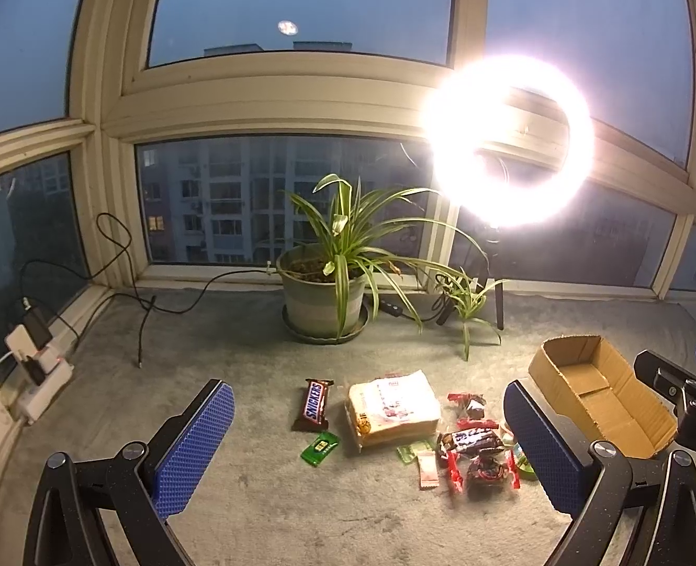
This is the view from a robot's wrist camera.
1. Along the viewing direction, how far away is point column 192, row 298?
~22.7 in.
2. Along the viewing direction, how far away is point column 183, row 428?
~3.0 in.
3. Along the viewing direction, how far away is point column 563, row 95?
~13.1 in.
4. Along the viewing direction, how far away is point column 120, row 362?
~16.1 in.
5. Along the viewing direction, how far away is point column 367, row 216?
~18.4 in.
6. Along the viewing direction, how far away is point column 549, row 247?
~25.3 in.
